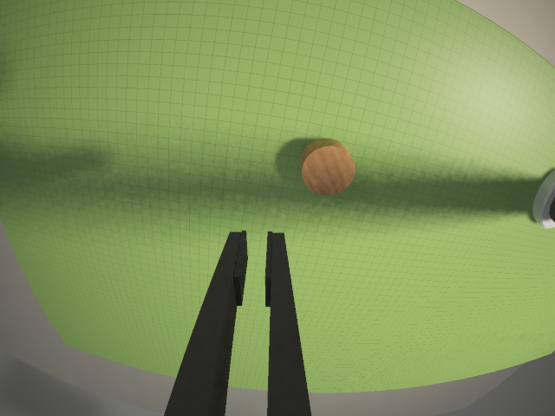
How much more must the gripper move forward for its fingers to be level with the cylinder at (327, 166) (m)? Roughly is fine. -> approximately 0.12 meters
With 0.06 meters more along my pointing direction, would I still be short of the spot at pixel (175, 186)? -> yes
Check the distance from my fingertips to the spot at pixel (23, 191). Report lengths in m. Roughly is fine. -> approximately 0.36 meters
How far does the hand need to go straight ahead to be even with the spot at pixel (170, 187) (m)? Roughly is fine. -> approximately 0.14 meters
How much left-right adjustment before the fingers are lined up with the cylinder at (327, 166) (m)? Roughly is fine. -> right 0.05 meters
